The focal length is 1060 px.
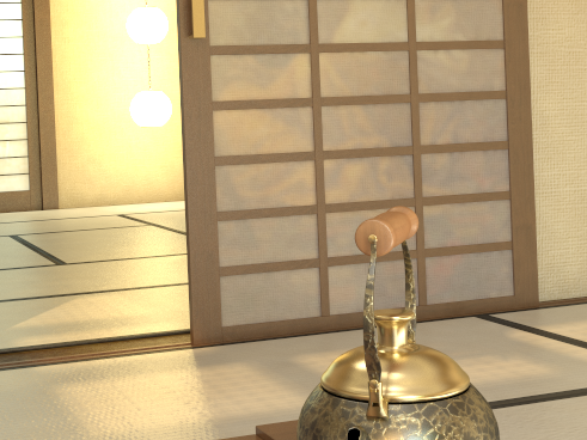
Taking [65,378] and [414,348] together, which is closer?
[414,348]

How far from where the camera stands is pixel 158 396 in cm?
282

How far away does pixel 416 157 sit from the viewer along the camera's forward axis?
373cm

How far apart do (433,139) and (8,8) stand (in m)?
6.16

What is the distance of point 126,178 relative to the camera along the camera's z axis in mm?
9468

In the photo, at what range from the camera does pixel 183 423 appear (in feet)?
8.41

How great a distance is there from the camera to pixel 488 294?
3898mm

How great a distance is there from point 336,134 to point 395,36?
0.41 m

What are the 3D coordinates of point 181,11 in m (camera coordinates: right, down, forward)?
(-0.36, -0.67, 3.35)

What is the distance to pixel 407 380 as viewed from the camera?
0.89 meters

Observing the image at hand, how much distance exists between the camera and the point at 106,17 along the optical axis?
365 inches

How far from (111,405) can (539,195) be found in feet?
6.61

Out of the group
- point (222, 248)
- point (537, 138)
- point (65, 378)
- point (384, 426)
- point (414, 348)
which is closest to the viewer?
point (384, 426)

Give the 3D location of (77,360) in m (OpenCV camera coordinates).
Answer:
(-0.67, 0.43, 3.26)

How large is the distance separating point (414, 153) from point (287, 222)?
527 mm

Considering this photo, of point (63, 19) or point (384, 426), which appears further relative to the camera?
point (63, 19)

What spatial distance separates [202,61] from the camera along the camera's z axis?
3.39 m

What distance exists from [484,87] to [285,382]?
1455 mm

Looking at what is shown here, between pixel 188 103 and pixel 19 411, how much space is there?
1159 millimetres

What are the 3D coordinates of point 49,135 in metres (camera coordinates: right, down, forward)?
(-2.13, -0.73, 9.11)

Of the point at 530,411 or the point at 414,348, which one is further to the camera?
the point at 530,411

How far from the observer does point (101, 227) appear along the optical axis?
737cm

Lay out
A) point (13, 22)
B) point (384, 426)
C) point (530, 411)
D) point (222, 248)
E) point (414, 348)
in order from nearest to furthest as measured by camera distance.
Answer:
point (384, 426) < point (414, 348) < point (530, 411) < point (222, 248) < point (13, 22)
